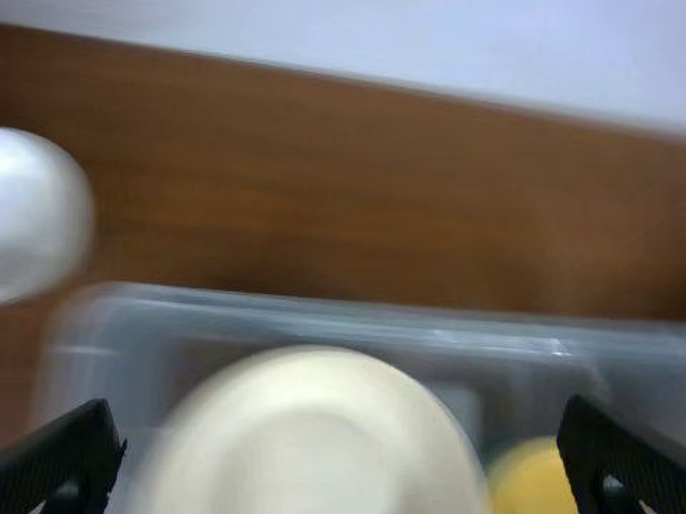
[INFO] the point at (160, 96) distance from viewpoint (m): 0.380
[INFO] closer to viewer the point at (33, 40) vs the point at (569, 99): point at (33, 40)
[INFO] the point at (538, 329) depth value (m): 0.387
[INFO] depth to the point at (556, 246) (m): 0.406
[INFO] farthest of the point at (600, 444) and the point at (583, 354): point at (583, 354)
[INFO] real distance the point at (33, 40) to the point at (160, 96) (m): 0.110
